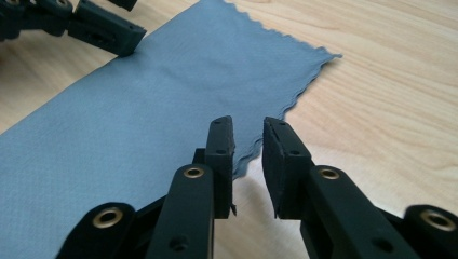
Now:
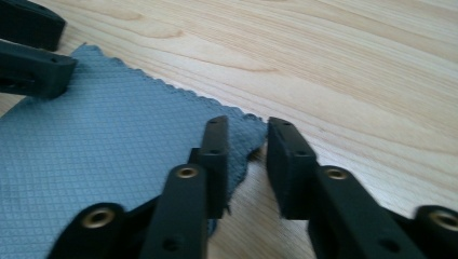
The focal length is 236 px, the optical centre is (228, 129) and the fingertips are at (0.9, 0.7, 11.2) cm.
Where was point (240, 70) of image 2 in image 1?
[312, 27]
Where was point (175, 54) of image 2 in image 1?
[266, 13]
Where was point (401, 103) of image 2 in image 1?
[430, 56]
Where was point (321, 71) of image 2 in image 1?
[372, 33]
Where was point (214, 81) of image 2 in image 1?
[294, 30]
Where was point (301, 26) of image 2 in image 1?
[359, 5]
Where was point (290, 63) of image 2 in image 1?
[349, 26]
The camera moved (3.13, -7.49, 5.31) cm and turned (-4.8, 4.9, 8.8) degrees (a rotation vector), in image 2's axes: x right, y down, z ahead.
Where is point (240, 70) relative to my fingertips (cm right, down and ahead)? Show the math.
In image 1: (312, 27)
Lens distortion: small
With the camera's turn undone = (312, 27) rotated by (4.8, -4.9, -8.8) degrees = (275, -5)
Shift in y = -5 − 70 = -75 px
Pixels from centre = -5 − 129 = -134 px
Depth = (focal length × move down − pixels from centre × move ahead) ÷ shift = (236 × (-7.49) − (-134) × 5.31) ÷ (-75) = (-1767.64 − (-711.54)) ÷ (-75) = -1056.1 ÷ (-75) = 14.1 cm
Right of the camera = (x − centre x) × depth ÷ focal length = (240 − 228) × 14.1 ÷ 236 = 0.7 cm
Down from the camera = (y − centre y) × depth ÷ focal length = (70 − 129) × 14.1 ÷ 236 = -3.5 cm
From the fingertips = (right, down, depth) − fingertips = (0.7, -3.5, 14.1) − (0.9, 0.7, 11.2) = (-0.2, -4.2, 2.9) cm
Between the fingers? no
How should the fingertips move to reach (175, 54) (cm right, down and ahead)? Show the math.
In image 1: (266, 13)
Lens distortion: small
With the camera's turn undone = (266, 13) rotated by (4.8, -4.9, -8.8) degrees = (226, -15)
Shift in y = -15 − 54 = -69 px
Pixels from centre = -15 − 129 = -144 px
Depth = (focal length × move down − pixels from centre × move ahead) ÷ shift = (236 × (-7.49) − (-144) × 5.31) ÷ (-69) = (-1767.64 − (-764.64)) ÷ (-69) = -1003 ÷ (-69) = 14.5 cm
Right of the camera = (x − centre x) × depth ÷ focal length = (175 − 228) × 14.5 ÷ 236 = -3.3 cm
Down from the camera = (y − centre y) × depth ÷ focal length = (54 − 129) × 14.5 ÷ 236 = -4.6 cm
From the fingertips = (right, down, depth) − fingertips = (-3.3, -4.6, 14.5) − (0.9, 0.7, 11.2) = (-4.2, -5.3, 3.3) cm
Between the fingers? no
